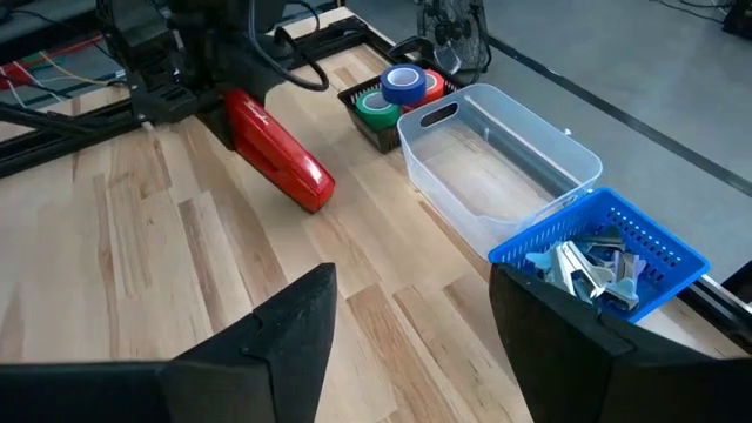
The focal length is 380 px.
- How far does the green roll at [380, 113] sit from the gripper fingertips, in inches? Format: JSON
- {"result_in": 16.8}
